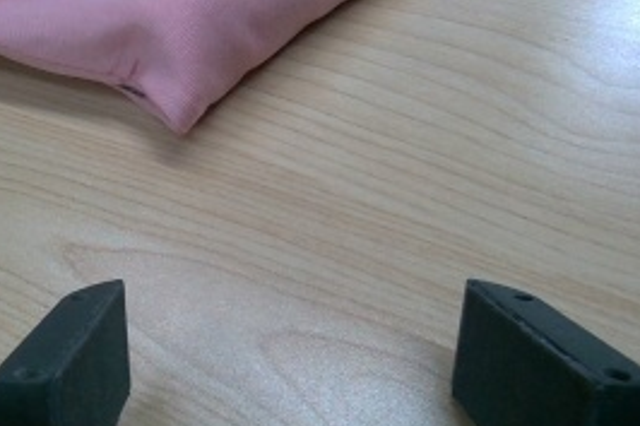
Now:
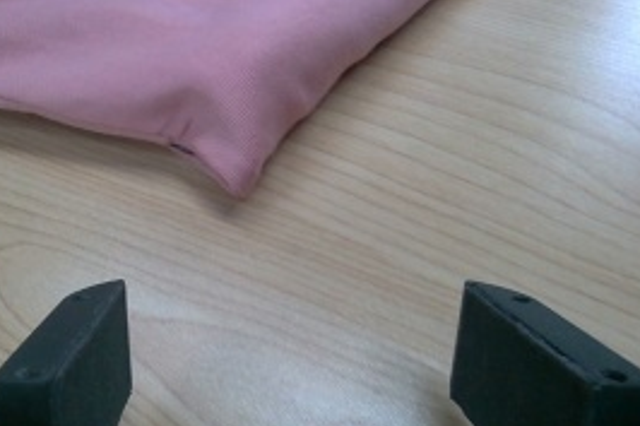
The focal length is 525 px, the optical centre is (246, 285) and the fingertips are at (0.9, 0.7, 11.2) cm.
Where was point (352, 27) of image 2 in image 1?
out of view
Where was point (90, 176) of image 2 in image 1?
[49, 125]
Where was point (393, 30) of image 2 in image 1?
out of view
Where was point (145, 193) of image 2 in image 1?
[100, 138]
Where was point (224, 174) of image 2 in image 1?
[167, 111]
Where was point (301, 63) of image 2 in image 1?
[249, 5]
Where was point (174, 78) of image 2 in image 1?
[122, 13]
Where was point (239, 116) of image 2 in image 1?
[180, 51]
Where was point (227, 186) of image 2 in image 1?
[169, 123]
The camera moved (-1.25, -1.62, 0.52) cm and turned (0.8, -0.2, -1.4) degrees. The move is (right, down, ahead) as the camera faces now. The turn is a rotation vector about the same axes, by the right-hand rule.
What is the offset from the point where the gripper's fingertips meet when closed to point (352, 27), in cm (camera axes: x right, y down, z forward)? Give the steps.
Same point in image 1: out of view, so can't triangulate
Estimated depth ≈ 14.9 cm
Right of the camera = (x - centre x) × depth / focal length = (352 - 246) × 14.9 / 525 = 3.0 cm
Down from the camera = (y - centre y) × depth / focal length = (27 - 285) × 14.9 / 525 = -7.3 cm
Offset = (right, down, depth) - fingertips = (3.0, -7.3, 14.9) - (0.9, 0.7, 11.2) = (2.1, -8.0, 3.7) cm
Between the fingers? no
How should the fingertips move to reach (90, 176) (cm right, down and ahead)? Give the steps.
Same point in image 1: (49, 125)
Lens distortion: small
With the camera's turn undone = (49, 125) rotated by (-0.8, 0.2, 1.4) degrees = (56, 128)
Shift in y = 128 - 176 = -48 px
Pixels from centre = 128 - 285 = -157 px
Depth = (focal length × move down - pixels from centre × move ahead) / shift = (525 × (-1.62) - (-157) × 0.52) / (-48) = (-850.5 - (-81.64)) / (-48) = -768.86 / (-48) = 16.0 cm
Right of the camera = (x - centre x) × depth / focal length = (90 - 246) × 16.0 / 525 = -4.8 cm
Down from the camera = (y - centre y) × depth / focal length = (176 - 285) × 16.0 / 525 = -3.3 cm
Offset = (right, down, depth) - fingertips = (-4.8, -3.3, 16.0) - (0.9, 0.7, 11.2) = (-5.7, -4.0, 4.8) cm
Between the fingers? no
